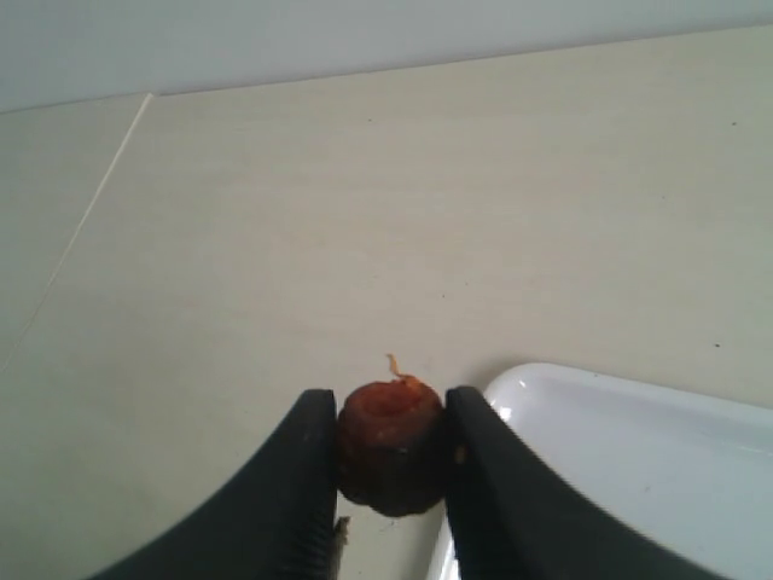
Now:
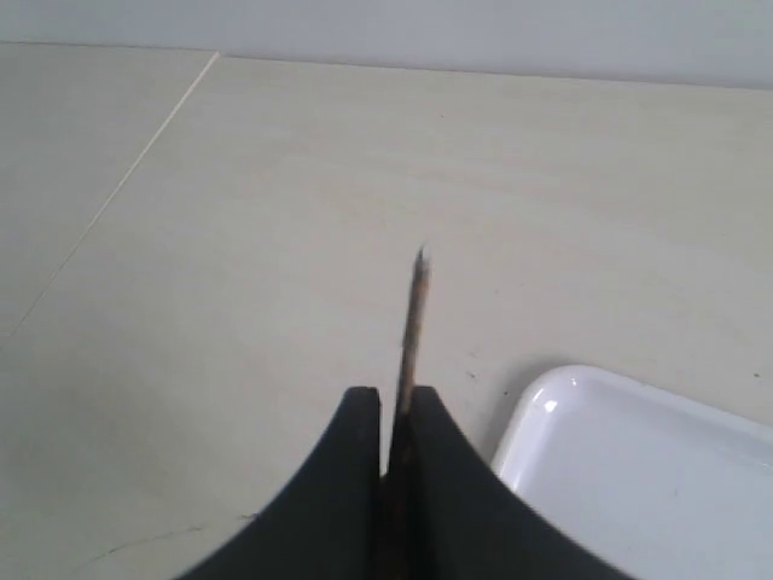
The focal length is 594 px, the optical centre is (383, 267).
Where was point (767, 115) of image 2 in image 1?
[692, 64]
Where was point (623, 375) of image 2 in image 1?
[579, 366]
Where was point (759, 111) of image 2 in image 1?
[683, 62]
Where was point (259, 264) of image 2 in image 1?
[208, 304]
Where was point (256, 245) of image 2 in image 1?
[204, 286]
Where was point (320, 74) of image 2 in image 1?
[249, 98]
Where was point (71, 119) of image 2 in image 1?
[19, 185]
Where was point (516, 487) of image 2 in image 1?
hidden
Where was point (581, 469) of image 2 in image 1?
hidden
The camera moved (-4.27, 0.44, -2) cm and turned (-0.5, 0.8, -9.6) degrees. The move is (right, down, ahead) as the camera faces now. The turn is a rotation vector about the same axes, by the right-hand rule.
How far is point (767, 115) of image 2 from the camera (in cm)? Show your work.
Same point in image 1: (692, 64)
Lens distortion: small
Corrected for the turn = (692, 64) rotated by (0.5, -0.8, 9.6) degrees = (712, 113)
Disparity in x = 712 − 767 = -55 px
Pixels from centre = 712 − 383 = 329 px
Depth = (focal length × move right − pixels from centre × move ahead) ÷ disparity = (594 × (-4.27) − 329 × (-2)) ÷ (-55) = (-2536.38 − (-658)) ÷ (-55) = -1878.38 ÷ (-55) = 34.2 cm
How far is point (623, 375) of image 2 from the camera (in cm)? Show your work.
Same point in image 1: (579, 366)
Lens distortion: small
Corrected for the turn = (579, 366) rotated by (0.5, -0.8, 9.6) degrees = (551, 391)
Disparity in x = 551 − 623 = -72 px
Pixels from centre = 551 − 383 = 168 px
Depth = (focal length × move right − pixels from centre × move ahead) ÷ disparity = (594 × (-4.27) − 168 × (-2)) ÷ (-72) = (-2536.38 − (-336)) ÷ (-72) = -2200.38 ÷ (-72) = 30.6 cm
